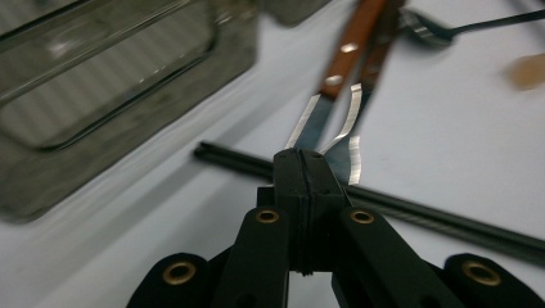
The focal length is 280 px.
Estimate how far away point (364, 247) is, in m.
0.06
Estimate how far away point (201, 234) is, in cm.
13.2
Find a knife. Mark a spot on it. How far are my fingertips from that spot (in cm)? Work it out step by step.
Where the fingertips would meet: at (296, 172), depth ≈ 11.4 cm
Knife: at (305, 135), depth ≈ 15.1 cm
Forward = object depth − fingertip depth = 15.1 − 11.4 = 3.7 cm
Right of the fingertips ≈ 0.8 cm
Down from the fingertips ≈ -1.7 cm
Straight-line distance = √(forward² + right² + down²) = √(3.7² + 0.8² + (-1.7)²) = 4.1 cm
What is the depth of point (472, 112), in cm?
16.9
